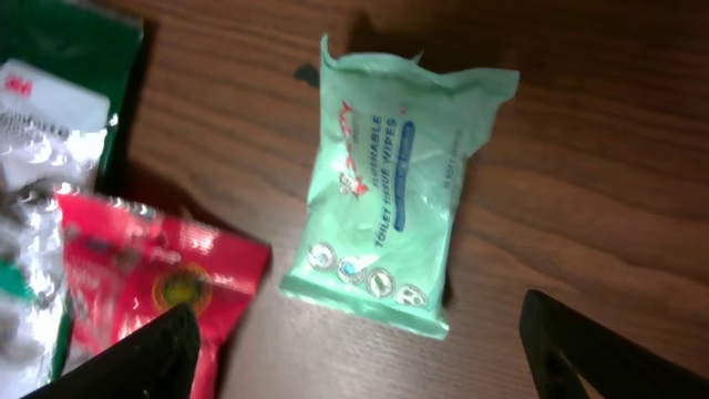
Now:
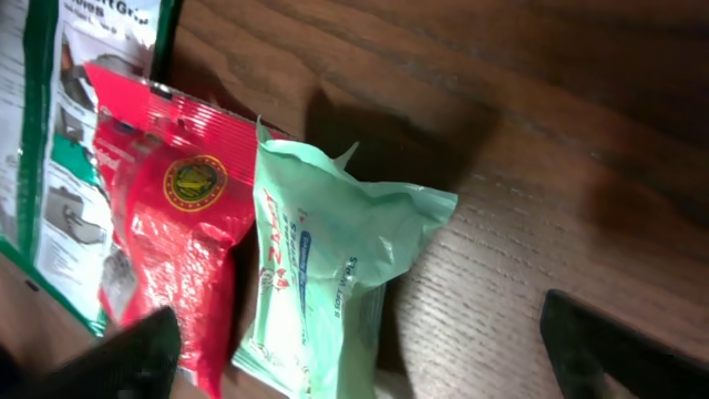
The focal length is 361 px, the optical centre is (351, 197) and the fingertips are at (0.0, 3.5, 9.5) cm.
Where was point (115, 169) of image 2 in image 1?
[97, 286]
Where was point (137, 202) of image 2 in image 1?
[126, 314]
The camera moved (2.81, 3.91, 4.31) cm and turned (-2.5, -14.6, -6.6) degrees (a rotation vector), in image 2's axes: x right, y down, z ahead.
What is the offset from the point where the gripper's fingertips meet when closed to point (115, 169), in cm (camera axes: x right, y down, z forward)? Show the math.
In image 1: (97, 286)
Lens distortion: small
Corrected for the turn = (97, 286) rotated by (2.5, 14.6, 6.6) degrees = (211, 238)
Shift in x = 211 - 115 = 96 px
Pixels from centre = 211 - 351 = -140 px
Depth = (focal length * move right - pixels from centre * move ahead) / shift = (361 * 2.81 - (-140) * 4.31) / 96 = (1014.41 - (-603.4)) / 96 = 1617.81 / 96 = 16.9 cm
Right of the camera: about -11.2 cm
Down from the camera: about -1.4 cm
From the fingertips = (right, down, depth) - fingertips = (-11.2, -1.4, 16.9) - (0.0, 3.5, 9.5) = (-11.2, -4.9, 7.4) cm
Between the fingers? no
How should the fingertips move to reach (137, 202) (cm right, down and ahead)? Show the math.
In image 1: (126, 314)
Lens distortion: small
Corrected for the turn = (126, 314) rotated by (2.5, 14.6, 6.6) degrees = (231, 266)
Shift in x = 231 - 137 = 94 px
Pixels from centre = 231 - 351 = -120 px
Depth = (focal length * move right - pixels from centre * move ahead) / shift = (361 * 2.81 - (-120) * 4.31) / 94 = (1014.41 - (-517.2)) / 94 = 1531.61 / 94 = 16.3 cm
Right of the camera = (x - centre x) * depth / focal length = (137 - 351) * 16.3 / 361 = -9.7 cm
Down from the camera = (y - centre y) * depth / focal length = (202 - 197) * 16.3 / 361 = 0.2 cm
From the fingertips = (right, down, depth) - fingertips = (-9.7, 0.2, 16.3) - (0.0, 3.5, 9.5) = (-9.7, -3.3, 6.8) cm
Between the fingers? no
